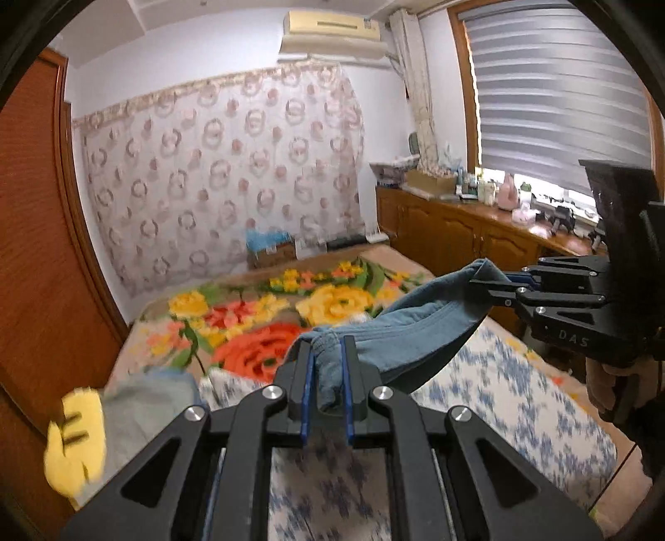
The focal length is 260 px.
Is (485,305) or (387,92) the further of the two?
(387,92)

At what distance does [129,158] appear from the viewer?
1.28 meters

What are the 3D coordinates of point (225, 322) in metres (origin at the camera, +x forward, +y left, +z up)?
(1.028, 0.456, -0.196)

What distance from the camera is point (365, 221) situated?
2.29 m

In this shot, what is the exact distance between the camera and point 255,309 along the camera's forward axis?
1102 millimetres

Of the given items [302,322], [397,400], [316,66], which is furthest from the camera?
[316,66]

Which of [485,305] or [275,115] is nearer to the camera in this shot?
[485,305]

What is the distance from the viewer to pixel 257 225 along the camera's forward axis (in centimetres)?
193.5

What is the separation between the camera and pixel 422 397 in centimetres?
34.8

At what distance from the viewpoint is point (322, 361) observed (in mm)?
115

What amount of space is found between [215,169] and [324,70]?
3.869 feet

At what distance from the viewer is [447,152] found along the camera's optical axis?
1.72m

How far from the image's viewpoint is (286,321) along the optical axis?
101.4 cm

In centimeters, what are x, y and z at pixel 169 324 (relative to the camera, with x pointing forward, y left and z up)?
(98.2, 73.3, -21.5)

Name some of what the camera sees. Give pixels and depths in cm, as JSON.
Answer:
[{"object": "bright flowered blanket", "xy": [258, 316], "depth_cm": 105.4}, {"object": "blue-and-white floral sheet", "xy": [499, 400], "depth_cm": 30.8}]

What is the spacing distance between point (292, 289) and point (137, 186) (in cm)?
145.5

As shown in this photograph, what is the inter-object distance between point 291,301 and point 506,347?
90.1 cm

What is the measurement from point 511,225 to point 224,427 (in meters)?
1.46
